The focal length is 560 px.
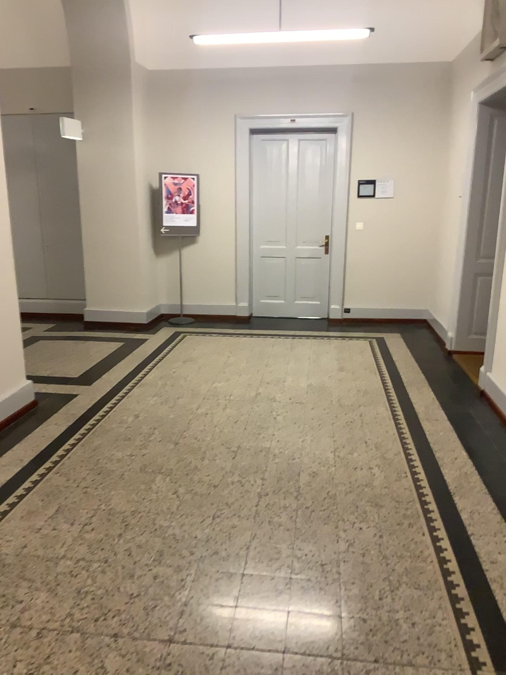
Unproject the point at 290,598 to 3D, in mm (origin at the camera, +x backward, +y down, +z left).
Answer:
(-2186, 1050, -149)

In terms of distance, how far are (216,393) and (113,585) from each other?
2273 millimetres

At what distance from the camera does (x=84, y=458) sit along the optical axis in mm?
3348

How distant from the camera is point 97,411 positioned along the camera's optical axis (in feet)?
13.3

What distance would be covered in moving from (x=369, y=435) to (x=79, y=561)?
2.01 m

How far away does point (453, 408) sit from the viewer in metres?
4.12

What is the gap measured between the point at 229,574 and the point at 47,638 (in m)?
0.72

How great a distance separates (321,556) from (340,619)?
371 millimetres

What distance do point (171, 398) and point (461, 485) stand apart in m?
2.21

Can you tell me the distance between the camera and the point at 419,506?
2834mm

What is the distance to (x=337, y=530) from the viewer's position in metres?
2.63

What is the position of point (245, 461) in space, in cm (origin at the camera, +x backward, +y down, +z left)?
(-332, 78, 4)

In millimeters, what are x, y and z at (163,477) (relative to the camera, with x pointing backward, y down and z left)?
(-3129, 824, 496)

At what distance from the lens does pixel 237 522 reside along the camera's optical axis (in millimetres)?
2699

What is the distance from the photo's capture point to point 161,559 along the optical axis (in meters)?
2.42

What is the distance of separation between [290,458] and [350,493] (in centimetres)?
50

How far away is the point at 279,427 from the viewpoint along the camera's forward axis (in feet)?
12.5

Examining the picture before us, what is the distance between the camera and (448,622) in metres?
2.07
